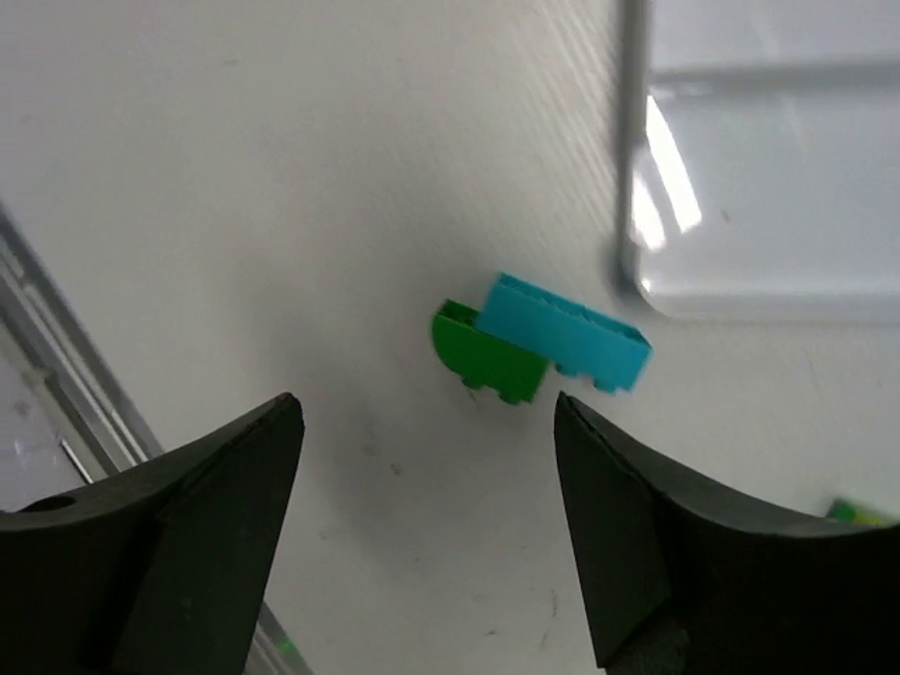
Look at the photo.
* **Euclidean the green lego at (480, 357)–the cyan lego at (582, 341):** 0.039 m
* **the cyan lego at (582, 341) size along longest axis:** 0.063 m
* **the green lego at (480, 357) depth (from camera):** 0.211 m
